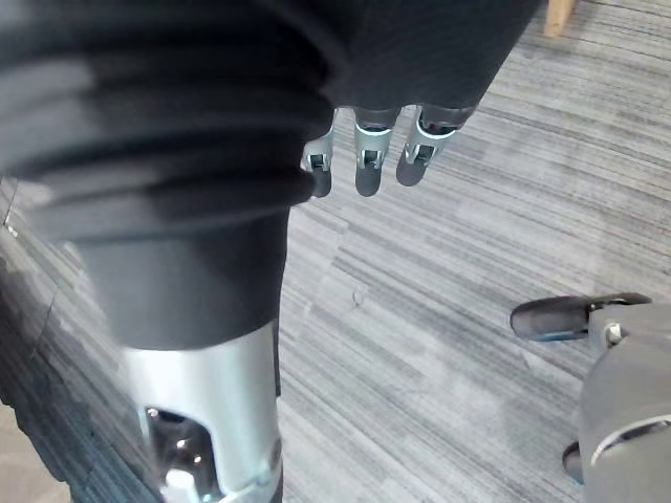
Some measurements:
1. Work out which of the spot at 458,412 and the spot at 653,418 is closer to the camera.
The nearer one is the spot at 653,418.
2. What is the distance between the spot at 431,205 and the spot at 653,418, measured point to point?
Somewhere around 0.468 m.
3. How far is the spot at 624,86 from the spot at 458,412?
About 0.584 m apart.
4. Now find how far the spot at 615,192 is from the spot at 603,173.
The distance is about 0.033 m.
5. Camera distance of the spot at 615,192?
It's 0.467 m away.
